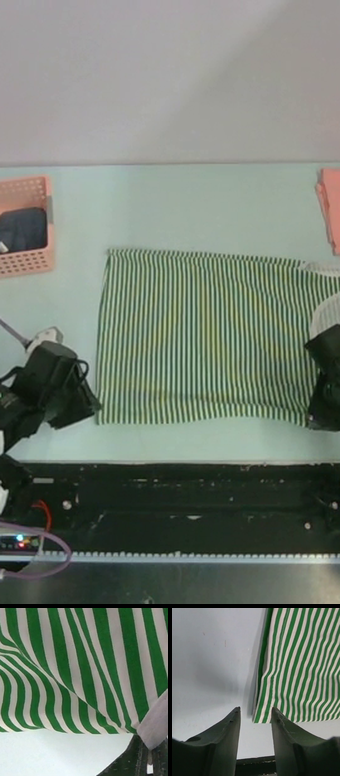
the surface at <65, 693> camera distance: 16.7 cm
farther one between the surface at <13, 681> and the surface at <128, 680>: the surface at <13, 681>
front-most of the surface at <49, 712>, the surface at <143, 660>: the surface at <143, 660>
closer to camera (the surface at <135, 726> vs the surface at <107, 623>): the surface at <107, 623>
